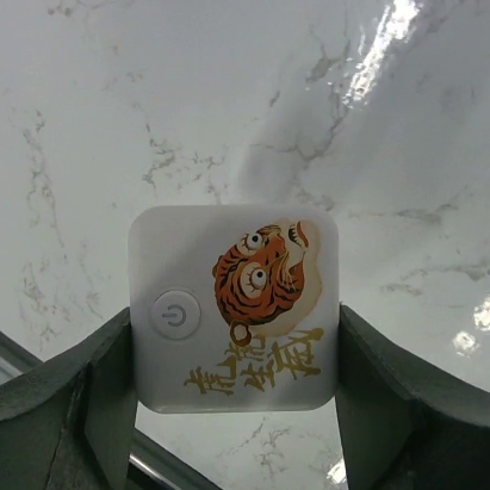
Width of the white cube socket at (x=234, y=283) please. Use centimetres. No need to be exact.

6 cm

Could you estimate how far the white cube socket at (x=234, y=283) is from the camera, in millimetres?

127 mm

